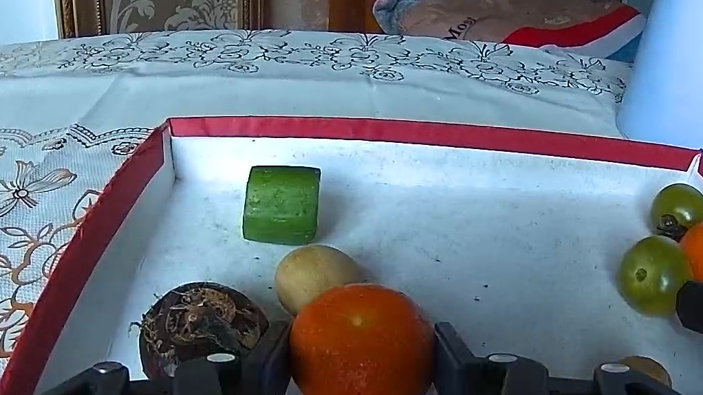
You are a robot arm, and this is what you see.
check: width of the green cucumber chunk < 2in? Answer: yes
What's the depth to the green cucumber chunk, in inches? Answer: 8.0in
Let me know the depth of the small yellow fruit at (x=310, y=269). (in inches) Answer: 6.8in
